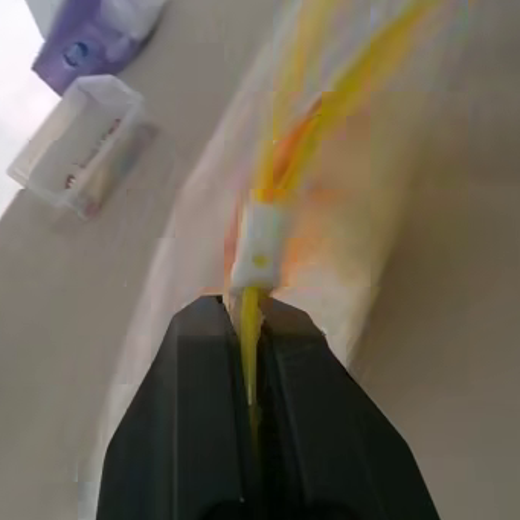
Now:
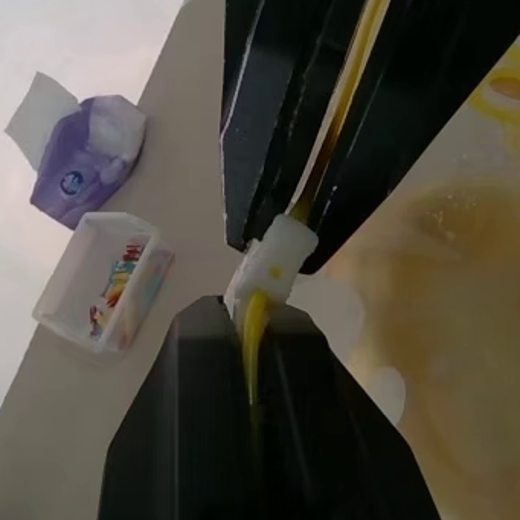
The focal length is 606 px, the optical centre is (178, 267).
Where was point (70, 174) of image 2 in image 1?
[76, 45]
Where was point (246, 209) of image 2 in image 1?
moved
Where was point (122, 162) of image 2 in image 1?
[130, 40]
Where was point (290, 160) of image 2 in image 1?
moved
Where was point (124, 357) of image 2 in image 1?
[87, 224]
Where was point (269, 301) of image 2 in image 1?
on the gripper
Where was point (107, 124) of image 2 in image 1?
out of view
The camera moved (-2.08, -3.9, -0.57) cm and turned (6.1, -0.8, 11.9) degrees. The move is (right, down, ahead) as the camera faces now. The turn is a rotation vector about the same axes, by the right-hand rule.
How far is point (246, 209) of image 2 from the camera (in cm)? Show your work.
In image 1: it moved, so can't triangulate
Depth ~ 8.3 cm
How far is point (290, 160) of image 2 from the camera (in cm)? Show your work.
In image 1: it moved, so can't triangulate
Depth ~ 7.8 cm
